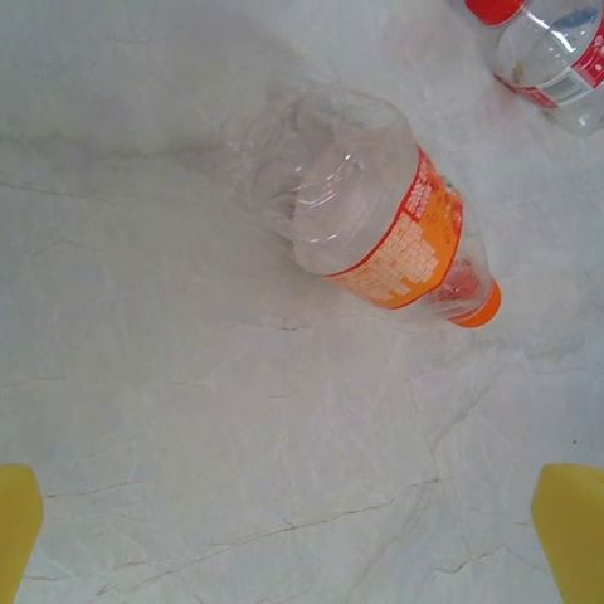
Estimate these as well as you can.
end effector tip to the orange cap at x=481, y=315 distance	18 cm
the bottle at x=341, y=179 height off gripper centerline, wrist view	up: 4 cm
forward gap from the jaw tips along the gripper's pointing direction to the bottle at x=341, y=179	8 cm
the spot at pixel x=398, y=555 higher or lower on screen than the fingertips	lower
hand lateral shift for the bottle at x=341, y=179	right: 2 cm
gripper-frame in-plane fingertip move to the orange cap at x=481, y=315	right: 10 cm, down: 4 cm
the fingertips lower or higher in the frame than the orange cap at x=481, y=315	lower
